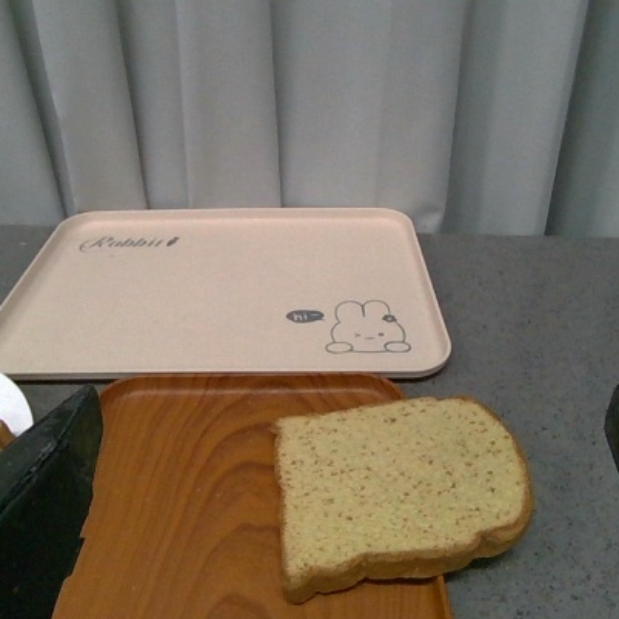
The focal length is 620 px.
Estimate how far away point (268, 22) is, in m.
0.56
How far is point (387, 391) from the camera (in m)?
0.44
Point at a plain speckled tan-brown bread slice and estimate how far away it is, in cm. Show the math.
Position in the image: (398, 488)
Edge pixels: (282, 511), (528, 472)
Apparent size = sqrt((528 - 282)^2 + (511 - 472)^2) = 249 px
Actual size ≈ 14.0 cm
Distance = focal length * actual size / apparent size = 620 * 14.0 / 249 = 34.9 cm
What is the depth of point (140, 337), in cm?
51.0
